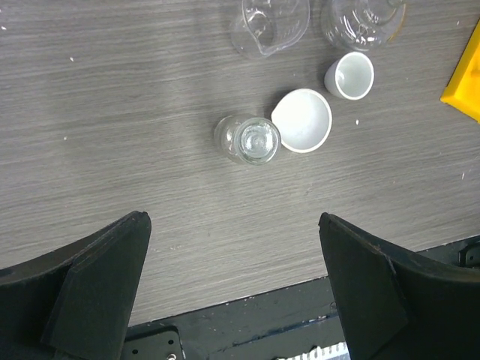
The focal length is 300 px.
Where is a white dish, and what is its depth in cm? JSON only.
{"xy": [302, 114], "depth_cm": 31.2}
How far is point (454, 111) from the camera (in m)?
0.375
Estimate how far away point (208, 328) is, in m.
0.353
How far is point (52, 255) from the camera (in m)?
0.089
